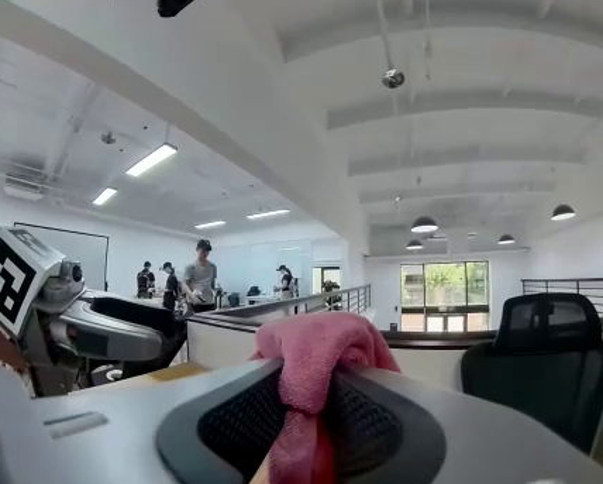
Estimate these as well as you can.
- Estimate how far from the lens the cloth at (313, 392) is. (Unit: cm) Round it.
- Approx. 8 centimetres.
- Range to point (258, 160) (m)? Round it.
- Approx. 1.71 metres.
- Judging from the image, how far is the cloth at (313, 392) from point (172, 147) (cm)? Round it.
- Approx. 313 centimetres.
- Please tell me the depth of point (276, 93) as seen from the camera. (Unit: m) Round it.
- Approx. 2.00 metres.
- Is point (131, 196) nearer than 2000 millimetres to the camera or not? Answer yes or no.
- No.
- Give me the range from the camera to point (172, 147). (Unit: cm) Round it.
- Approx. 240 centimetres.
